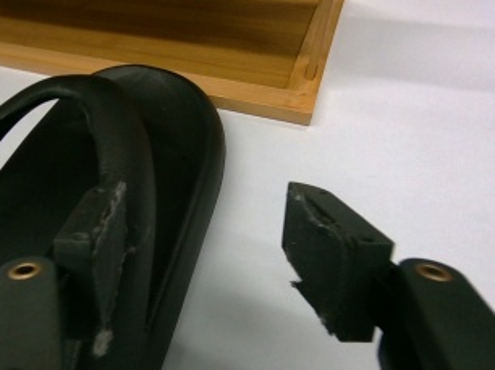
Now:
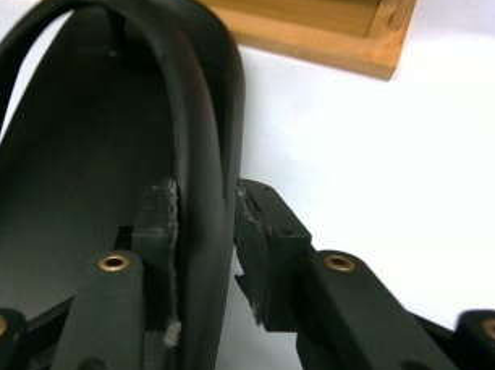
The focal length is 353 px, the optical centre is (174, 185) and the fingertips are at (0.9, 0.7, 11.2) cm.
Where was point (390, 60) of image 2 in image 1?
[307, 107]
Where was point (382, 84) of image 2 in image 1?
[303, 131]
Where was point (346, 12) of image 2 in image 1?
[270, 64]
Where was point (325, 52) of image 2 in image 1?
[251, 103]
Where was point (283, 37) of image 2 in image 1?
[214, 91]
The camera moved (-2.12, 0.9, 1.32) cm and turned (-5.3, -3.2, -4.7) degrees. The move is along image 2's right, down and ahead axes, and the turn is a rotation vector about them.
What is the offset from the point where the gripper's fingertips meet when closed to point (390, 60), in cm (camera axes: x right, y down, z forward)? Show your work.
Match in image 1: (307, 107)
Lens distortion: small
With the camera's turn undone = (307, 107) rotated by (5.3, 3.2, 4.7) degrees = (341, 82)
Disparity in x = 341 - 390 = -49 px
Pixels from centre = 341 - 174 = 167 px
Depth = (focal length × move right - pixels from centre × move ahead) / disparity = (353 × (-2.12) - 167 × 1.32) / (-49) = (-748.36 - 220.44) / (-49) = -968.8 / (-49) = 19.8 cm
Right of the camera ≈ 12.3 cm
Down from the camera ≈ -7.1 cm
From the fingertips = (right, down, depth) - fingertips = (12.3, -7.1, 19.8) - (0.9, 0.7, 11.2) = (11.4, -7.8, 8.6) cm
Between the fingers? no
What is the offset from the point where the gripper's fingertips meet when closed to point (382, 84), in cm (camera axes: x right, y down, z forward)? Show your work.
Match in image 1: (303, 131)
Lens distortion: small
With the camera's turn undone = (303, 131) rotated by (5.3, 3.2, 4.7) degrees = (334, 108)
Disparity in x = 334 - 382 = -48 px
Pixels from centre = 334 - 174 = 160 px
Depth = (focal length × move right - pixels from centre × move ahead) / disparity = (353 × (-2.12) - 160 × 1.32) / (-48) = (-748.36 - 211.2) / (-48) = -959.56 / (-48) = 20.0 cm
Right of the camera = (x - centre x) × depth / focal length = (382 - 174) × 20.0 / 353 = 11.8 cm
Down from the camera = (y - centre y) × depth / focal length = (84 - 185) × 20.0 / 353 = -5.7 cm
From the fingertips = (right, down, depth) - fingertips = (11.8, -5.7, 20.0) - (0.9, 0.7, 11.2) = (10.9, -6.4, 8.8) cm
Between the fingers? no
